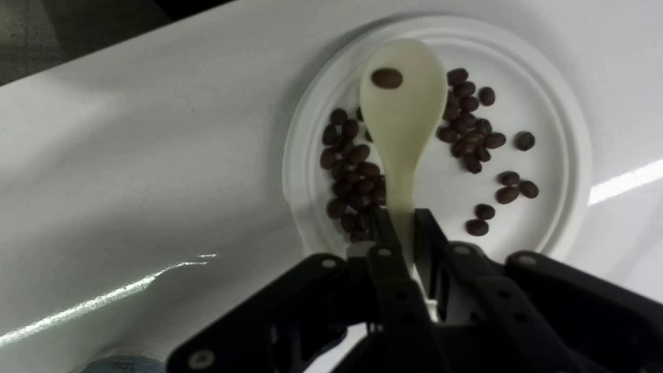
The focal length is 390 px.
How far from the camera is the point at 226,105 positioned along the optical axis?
194mm

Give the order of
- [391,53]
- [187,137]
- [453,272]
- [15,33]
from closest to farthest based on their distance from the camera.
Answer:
1. [453,272]
2. [391,53]
3. [187,137]
4. [15,33]

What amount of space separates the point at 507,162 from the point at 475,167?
0.02 m

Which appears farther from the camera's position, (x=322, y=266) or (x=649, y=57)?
(x=649, y=57)

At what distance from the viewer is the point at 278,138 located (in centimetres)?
19.7

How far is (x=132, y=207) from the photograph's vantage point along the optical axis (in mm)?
195

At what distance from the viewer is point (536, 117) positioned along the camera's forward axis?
20.2 cm

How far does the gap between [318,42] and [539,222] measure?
0.14 m

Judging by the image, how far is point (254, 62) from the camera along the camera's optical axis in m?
0.19

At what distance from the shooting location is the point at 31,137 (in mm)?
190

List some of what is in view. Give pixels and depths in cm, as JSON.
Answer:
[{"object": "white plate", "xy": [578, 156], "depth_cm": 20.4}]

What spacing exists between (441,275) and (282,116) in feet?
0.36

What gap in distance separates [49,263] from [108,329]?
44 millimetres

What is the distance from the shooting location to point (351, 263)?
0.13m

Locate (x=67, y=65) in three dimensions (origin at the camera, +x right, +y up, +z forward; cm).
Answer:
(-12.5, 5.8, 18.8)

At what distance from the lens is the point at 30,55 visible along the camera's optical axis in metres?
1.06

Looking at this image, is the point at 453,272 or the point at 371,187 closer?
the point at 453,272

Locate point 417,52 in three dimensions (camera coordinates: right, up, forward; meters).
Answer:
(0.037, 0.057, 0.169)
